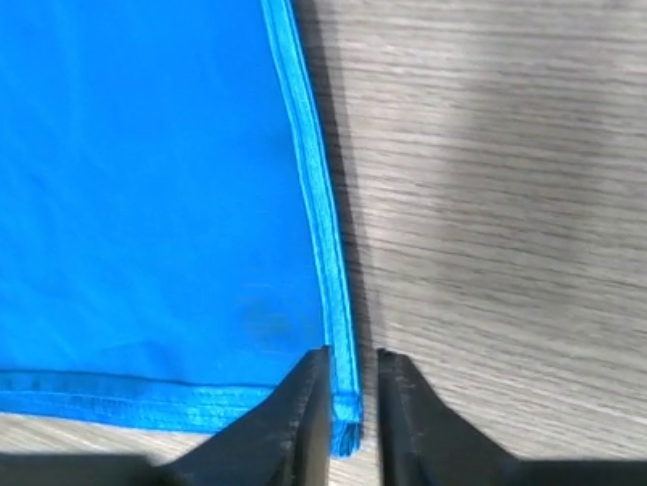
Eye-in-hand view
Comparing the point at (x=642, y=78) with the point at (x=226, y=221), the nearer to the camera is the point at (x=642, y=78).
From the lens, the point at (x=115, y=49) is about 19 centimetres away.
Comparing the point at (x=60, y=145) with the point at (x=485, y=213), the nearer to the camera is the point at (x=485, y=213).
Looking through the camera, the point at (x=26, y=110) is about 21 centimetres away.
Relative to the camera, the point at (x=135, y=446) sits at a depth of 26 centimetres.
